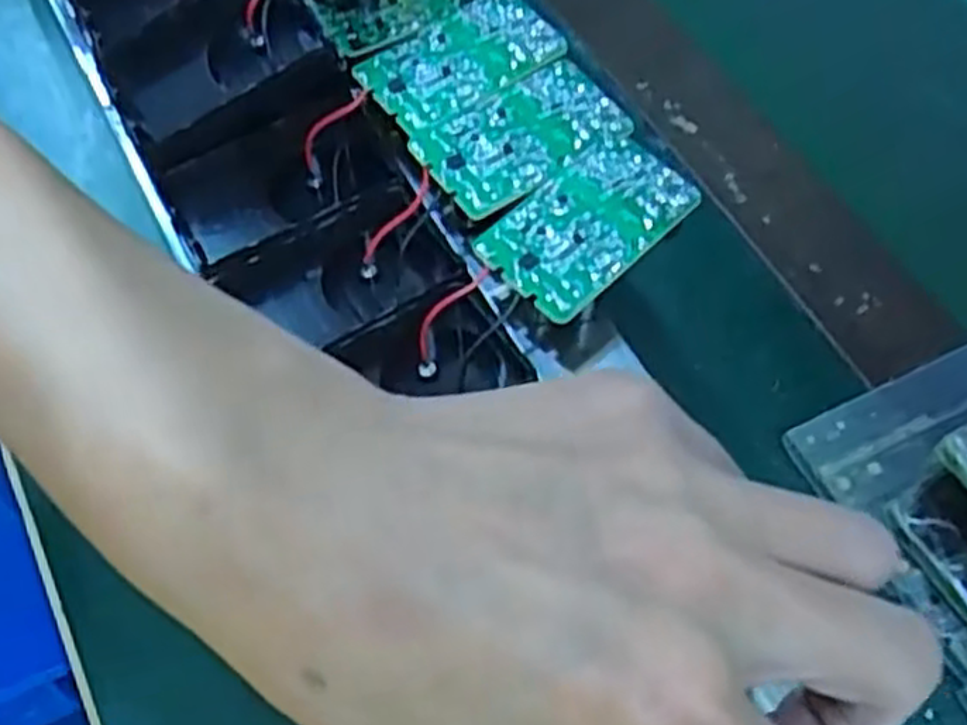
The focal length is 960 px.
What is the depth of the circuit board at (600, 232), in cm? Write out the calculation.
Endpoints: (513, 290), (659, 159)
Actual size ≈ 5.8 cm
Size in pixels = √((659 − 513)² + (290 − 159)²) = 196 px
Depth = focal length × actual size / size in pixels = 960 × 5.8 / 196 = 28.4 cm
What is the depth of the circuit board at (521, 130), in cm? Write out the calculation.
Endpoints: (438, 184), (602, 91)
Actual size ≈ 5.8 cm
Size in pixels = √((602 − 438)² + (184 − 91)²) = 189 px
Depth = focal length × actual size / size in pixels = 960 × 5.8 / 189 = 29.5 cm
